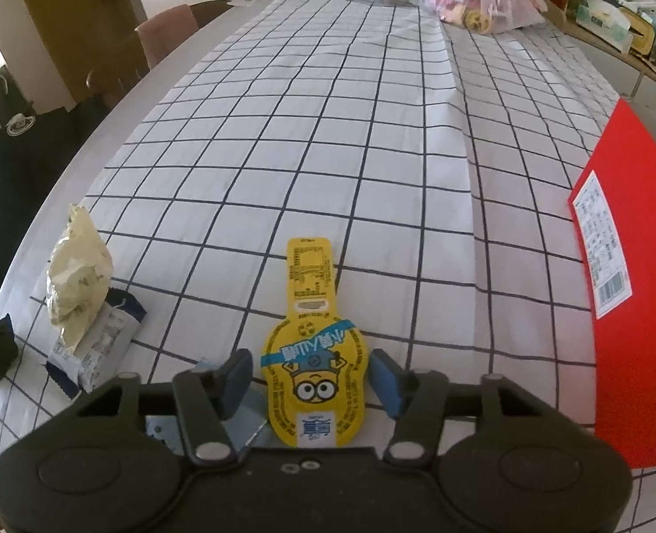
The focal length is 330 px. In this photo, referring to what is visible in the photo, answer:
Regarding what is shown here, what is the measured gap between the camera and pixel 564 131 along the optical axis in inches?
10.35

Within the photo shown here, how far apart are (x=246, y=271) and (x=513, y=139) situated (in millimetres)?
259

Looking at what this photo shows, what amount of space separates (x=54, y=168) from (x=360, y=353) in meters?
0.68

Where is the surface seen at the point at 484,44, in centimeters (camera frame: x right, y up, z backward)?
(24.6, 34.5, -38.0)

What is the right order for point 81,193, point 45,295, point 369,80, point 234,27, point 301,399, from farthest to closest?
point 234,27 > point 369,80 > point 81,193 > point 45,295 > point 301,399

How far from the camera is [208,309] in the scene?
186mm

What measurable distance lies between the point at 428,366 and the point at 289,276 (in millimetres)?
87

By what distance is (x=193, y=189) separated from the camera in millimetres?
240

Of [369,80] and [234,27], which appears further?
[234,27]

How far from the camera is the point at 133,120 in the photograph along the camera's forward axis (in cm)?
32.1

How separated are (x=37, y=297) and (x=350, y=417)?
273 mm

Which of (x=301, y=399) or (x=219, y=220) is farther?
(x=219, y=220)

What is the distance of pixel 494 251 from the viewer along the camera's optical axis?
19.4 centimetres

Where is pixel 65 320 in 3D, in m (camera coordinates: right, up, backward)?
(-0.160, -0.031, -0.151)

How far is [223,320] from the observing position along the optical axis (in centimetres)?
18.2

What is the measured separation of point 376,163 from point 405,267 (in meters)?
0.09

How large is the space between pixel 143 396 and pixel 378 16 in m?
0.61

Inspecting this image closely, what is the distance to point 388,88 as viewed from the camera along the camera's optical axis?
0.30 m

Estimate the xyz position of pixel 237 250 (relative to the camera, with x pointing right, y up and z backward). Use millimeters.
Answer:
(-58, 11, -207)

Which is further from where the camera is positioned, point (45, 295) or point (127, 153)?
point (127, 153)

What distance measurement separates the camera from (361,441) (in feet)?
0.46

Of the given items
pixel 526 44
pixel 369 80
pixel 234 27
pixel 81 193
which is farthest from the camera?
pixel 234 27

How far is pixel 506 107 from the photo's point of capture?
28.2 cm
